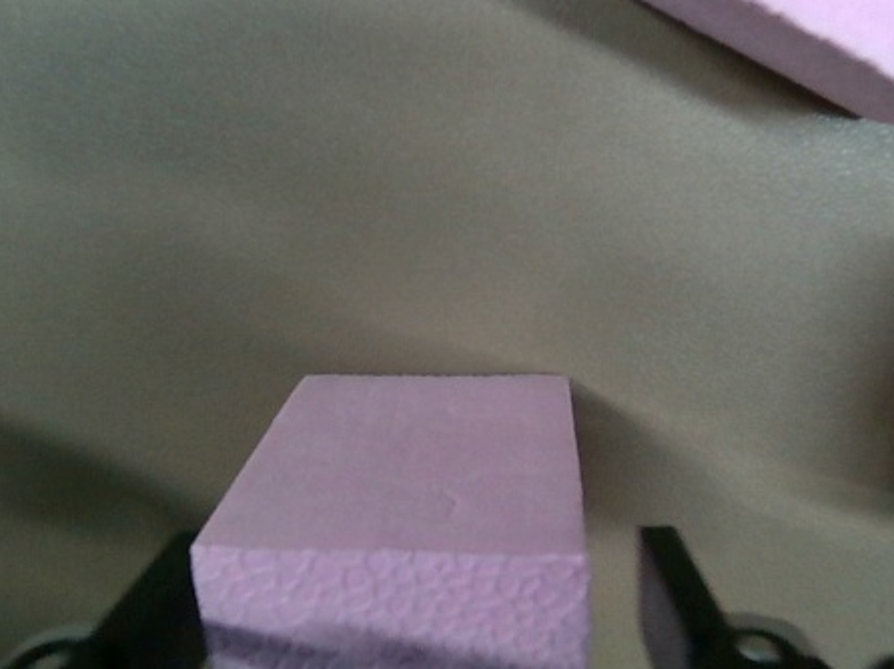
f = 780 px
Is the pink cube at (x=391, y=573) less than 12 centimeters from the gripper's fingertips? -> Yes
